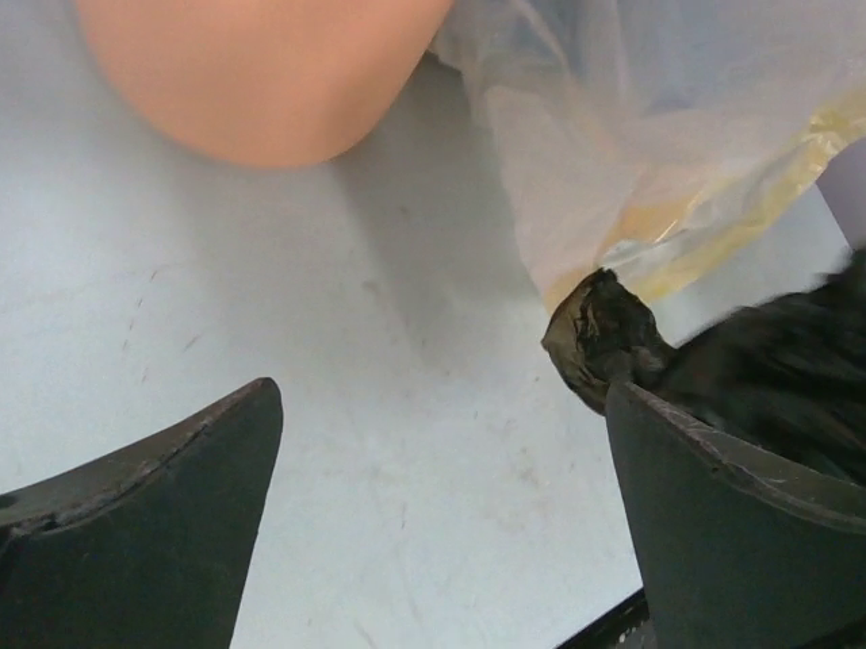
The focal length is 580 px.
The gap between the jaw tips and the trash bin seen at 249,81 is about 239 mm.
